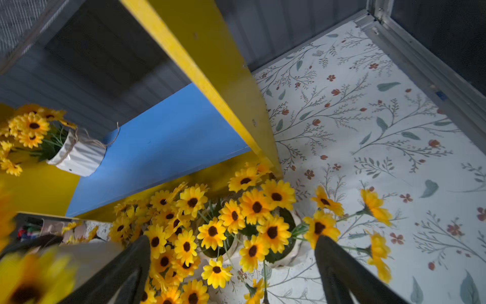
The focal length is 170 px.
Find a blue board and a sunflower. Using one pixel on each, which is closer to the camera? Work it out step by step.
Blue board: pixel (179, 138), depth ≈ 31.6 cm
Sunflower: pixel (216, 274), depth ≈ 20.9 cm
Comparison: 20.9 < 31.6
Answer: sunflower
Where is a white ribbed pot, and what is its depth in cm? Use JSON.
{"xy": [78, 158], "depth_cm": 40.5}
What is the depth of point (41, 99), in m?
0.573
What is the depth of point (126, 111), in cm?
63.9
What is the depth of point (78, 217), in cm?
43.2
